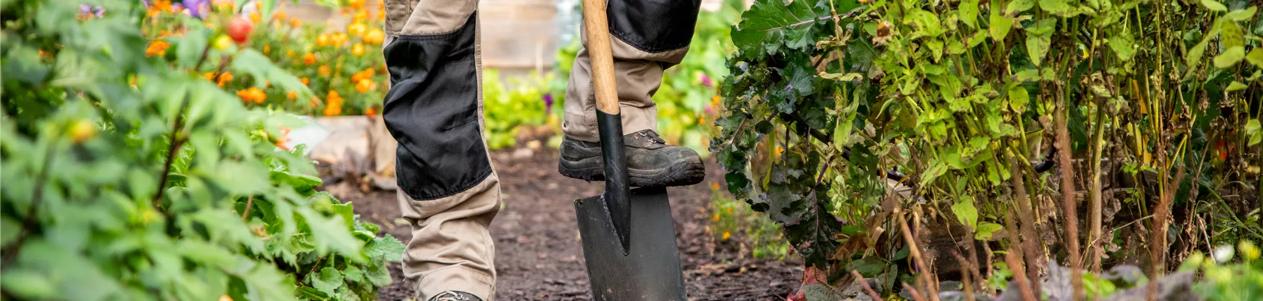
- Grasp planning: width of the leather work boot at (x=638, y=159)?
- 0.10 m
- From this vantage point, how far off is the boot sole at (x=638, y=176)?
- 2.40 m
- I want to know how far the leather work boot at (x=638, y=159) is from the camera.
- 2.42 m
